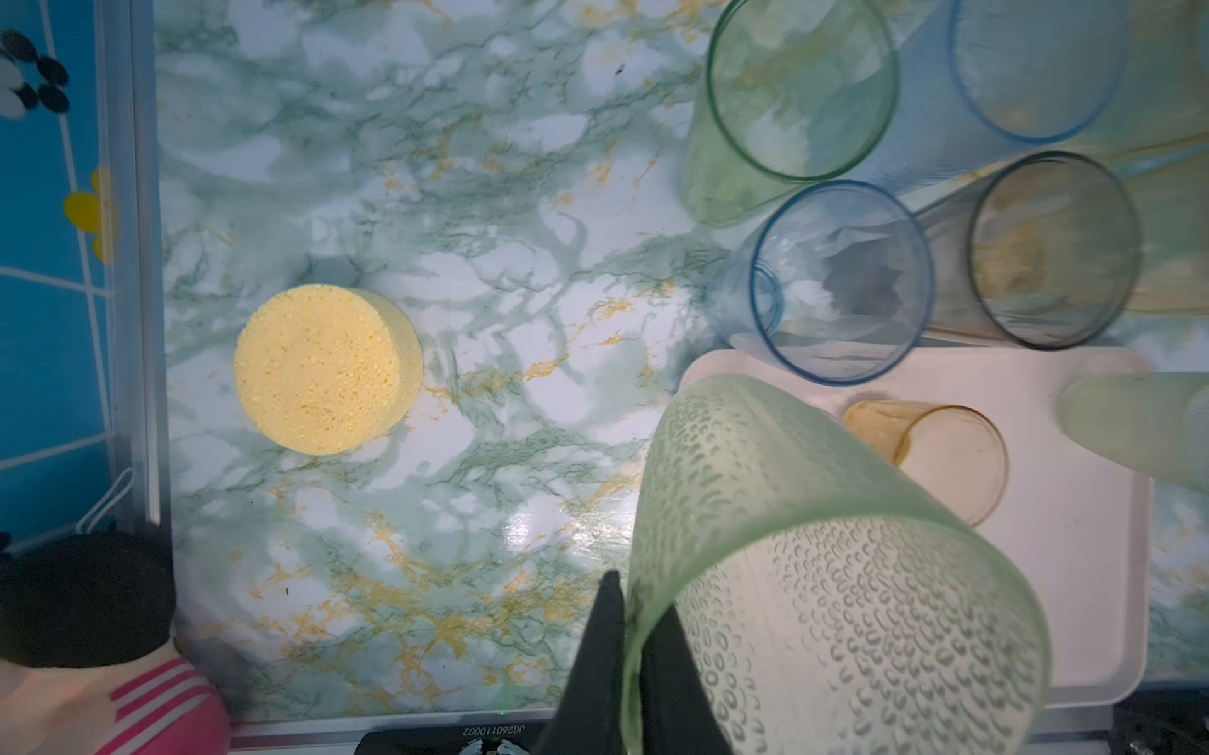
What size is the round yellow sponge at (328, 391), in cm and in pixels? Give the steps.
Actual size ≈ 10.2 cm
Endpoints: (328, 285), (328, 453)
Apparent size = 453 - 285 = 168 px
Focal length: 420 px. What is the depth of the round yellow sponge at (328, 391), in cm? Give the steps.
Distance = focal length · actual size / apparent size = 420 · 10.2 / 168 = 25.5 cm
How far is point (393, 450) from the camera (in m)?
0.311
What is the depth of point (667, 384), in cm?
32.2
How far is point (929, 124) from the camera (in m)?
0.206
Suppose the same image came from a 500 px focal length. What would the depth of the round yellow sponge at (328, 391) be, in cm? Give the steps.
Distance = focal length · actual size / apparent size = 500 · 10.2 / 168 = 30.4 cm
